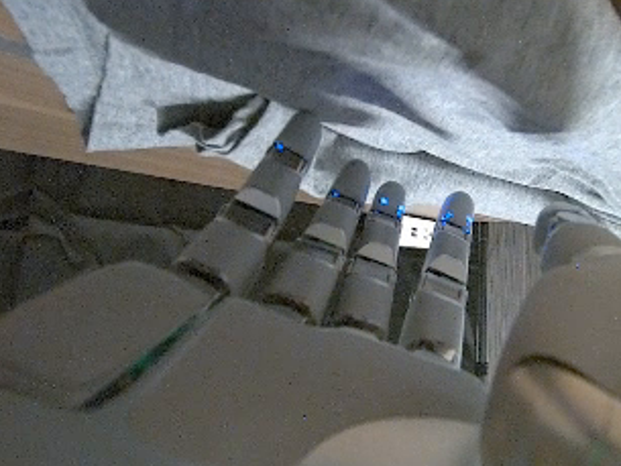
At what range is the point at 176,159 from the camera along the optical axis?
412mm

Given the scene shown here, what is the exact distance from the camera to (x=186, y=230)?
1.741 ft

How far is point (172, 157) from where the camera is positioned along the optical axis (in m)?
0.405

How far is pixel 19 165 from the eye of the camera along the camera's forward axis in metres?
0.441

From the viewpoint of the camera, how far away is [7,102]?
0.293 meters
